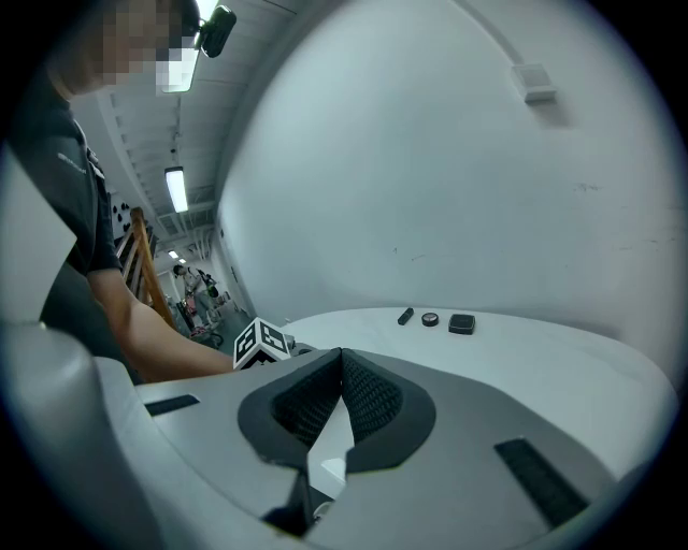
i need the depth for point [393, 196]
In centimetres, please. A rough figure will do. 47cm
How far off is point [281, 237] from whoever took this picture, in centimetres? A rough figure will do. 103cm
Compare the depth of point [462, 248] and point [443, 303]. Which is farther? Point [443, 303]
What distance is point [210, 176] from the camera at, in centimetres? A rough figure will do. 175cm
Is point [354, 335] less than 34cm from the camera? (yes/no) No
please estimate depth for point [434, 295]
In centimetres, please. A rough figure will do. 49cm
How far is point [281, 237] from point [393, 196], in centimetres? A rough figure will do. 80cm
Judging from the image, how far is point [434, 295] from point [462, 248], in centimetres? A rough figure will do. 18cm
